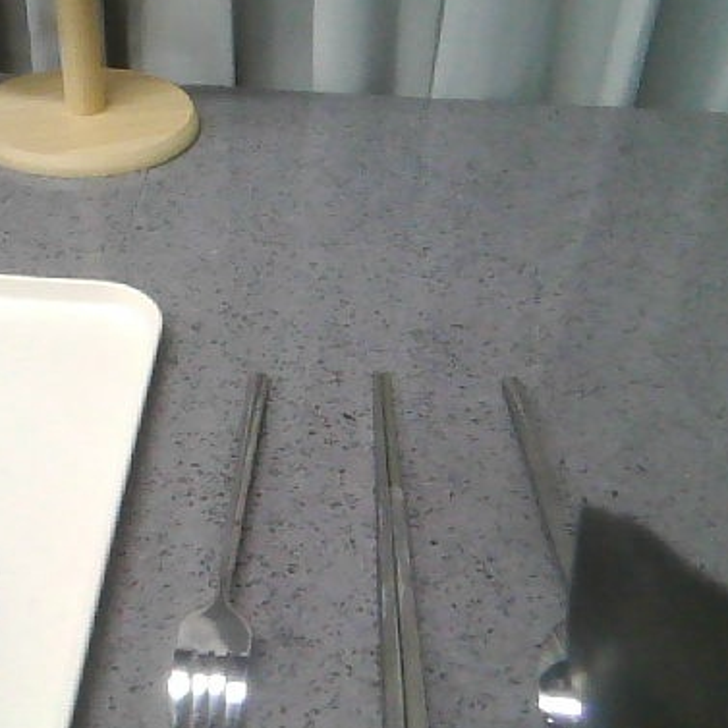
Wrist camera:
Which way along the left-right axis of the frame is the fork @ (209, 684) from the hand?
A: right
B: left

B

up or down in the image to move the gripper toward the fork @ (209, 684)?
A: up
B: down

B

